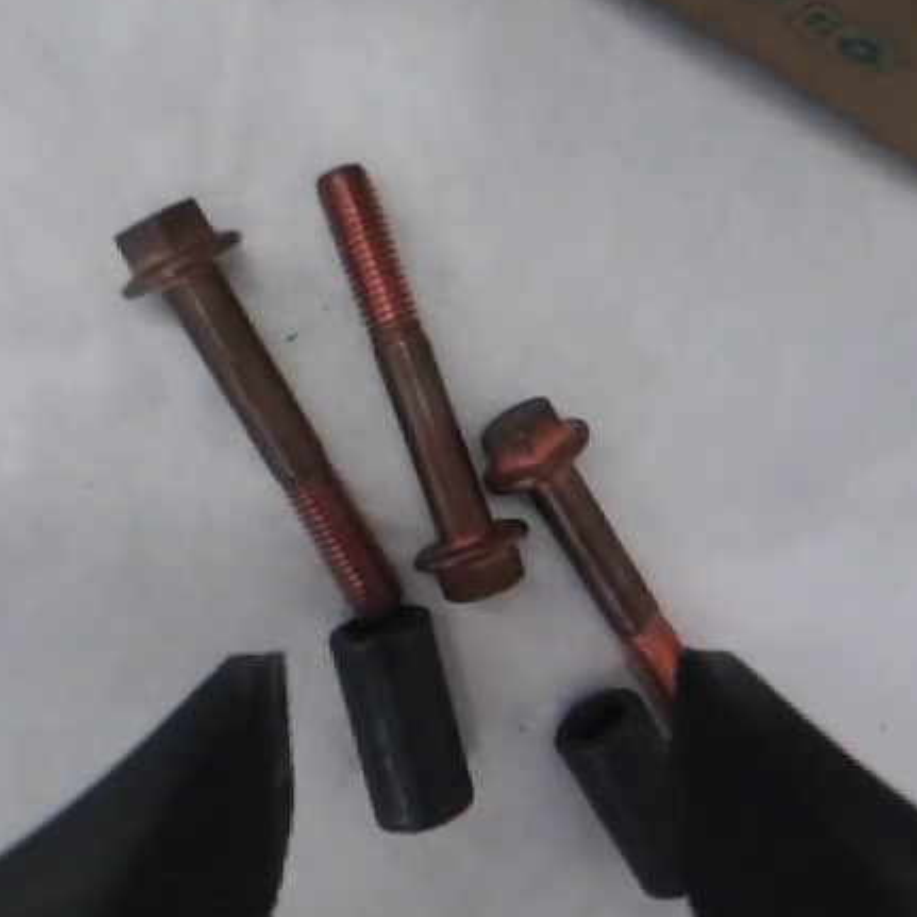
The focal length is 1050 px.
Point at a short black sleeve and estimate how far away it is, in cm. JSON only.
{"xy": [401, 718], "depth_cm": 17.1}
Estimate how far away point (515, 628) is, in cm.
19.3
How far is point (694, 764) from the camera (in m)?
0.11
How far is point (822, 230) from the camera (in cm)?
20.2
